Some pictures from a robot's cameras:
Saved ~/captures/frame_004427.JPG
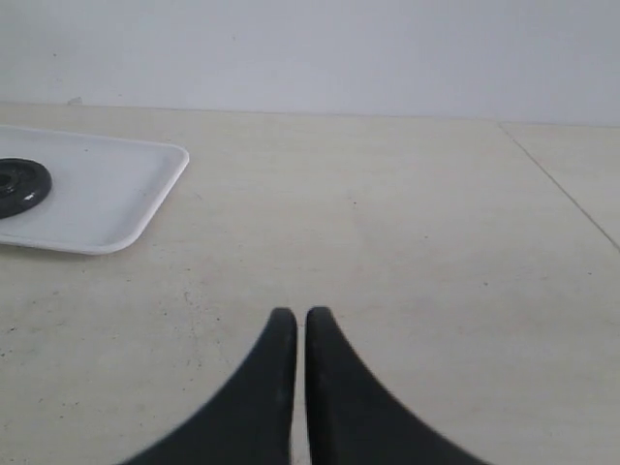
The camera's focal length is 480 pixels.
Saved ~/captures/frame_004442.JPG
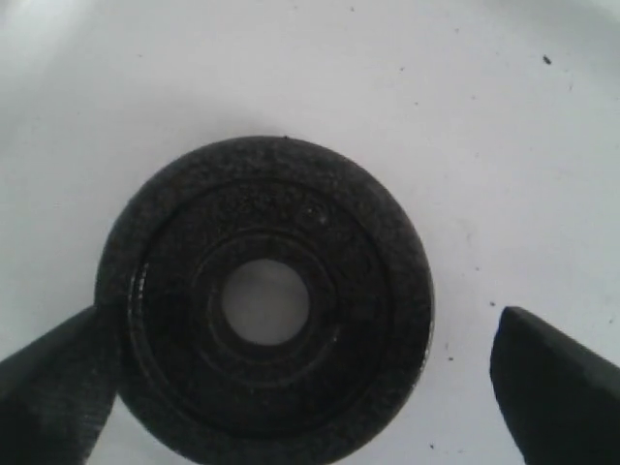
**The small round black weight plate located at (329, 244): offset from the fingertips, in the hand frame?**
0.7cm right; 1.7cm up; 2.0cm forward

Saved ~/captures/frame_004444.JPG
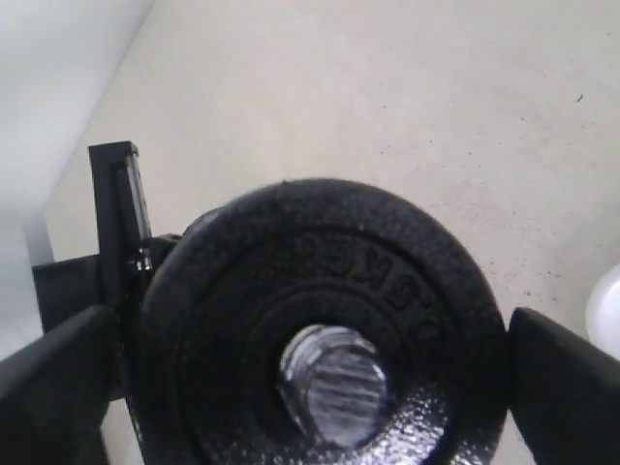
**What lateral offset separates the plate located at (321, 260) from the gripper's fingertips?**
0.3cm right

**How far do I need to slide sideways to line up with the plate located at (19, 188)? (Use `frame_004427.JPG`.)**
26.0cm left

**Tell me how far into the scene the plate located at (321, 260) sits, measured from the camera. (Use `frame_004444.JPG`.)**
10.5cm

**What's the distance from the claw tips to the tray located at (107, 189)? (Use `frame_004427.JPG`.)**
40.7cm

